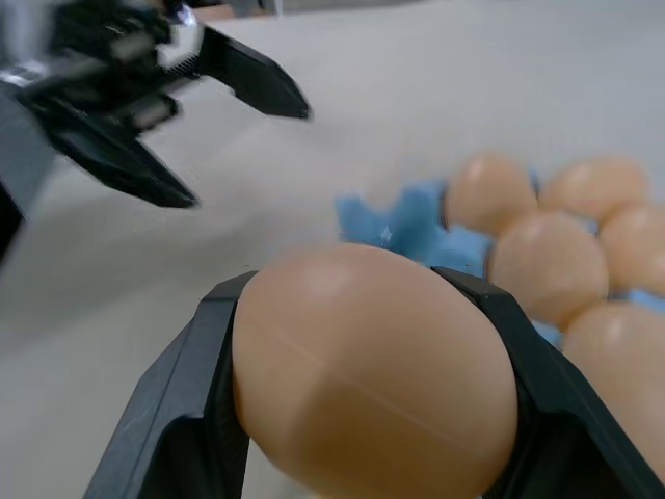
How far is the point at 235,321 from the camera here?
0.227 ft

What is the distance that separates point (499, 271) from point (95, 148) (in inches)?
6.51

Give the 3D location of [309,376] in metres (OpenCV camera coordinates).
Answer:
(-0.002, 0.018, 0.057)

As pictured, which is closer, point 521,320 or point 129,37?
point 521,320

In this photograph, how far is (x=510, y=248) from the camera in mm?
157

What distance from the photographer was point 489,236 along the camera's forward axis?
0.590ft

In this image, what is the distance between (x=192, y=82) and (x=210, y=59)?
1.6 cm

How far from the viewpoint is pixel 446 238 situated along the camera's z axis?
175 millimetres

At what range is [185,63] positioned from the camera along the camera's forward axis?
21.3cm

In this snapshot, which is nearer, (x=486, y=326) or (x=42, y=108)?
(x=486, y=326)

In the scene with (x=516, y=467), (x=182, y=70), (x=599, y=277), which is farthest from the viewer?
(x=182, y=70)

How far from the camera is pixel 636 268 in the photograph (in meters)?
0.16

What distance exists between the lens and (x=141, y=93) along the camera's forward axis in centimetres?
19.2

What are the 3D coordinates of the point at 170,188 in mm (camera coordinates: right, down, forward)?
(-62, -24, 164)

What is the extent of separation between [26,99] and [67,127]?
15 millimetres

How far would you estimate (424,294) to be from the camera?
2.50 inches

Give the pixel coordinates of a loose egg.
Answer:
[374,375]
